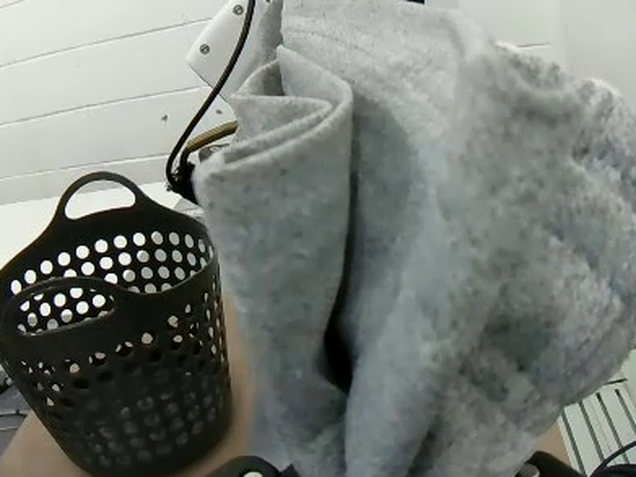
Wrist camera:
viewer distance to pixel (189, 288): 48 centimeters.
viewer distance to pixel (428, 316): 7 centimeters.
farther from lens, pixel (529, 33) or pixel (311, 227): Pixel (529, 33).
farther target (pixel (119, 72), pixel (139, 275)): Pixel (119, 72).
pixel (44, 87) camera range: 168 centimeters.
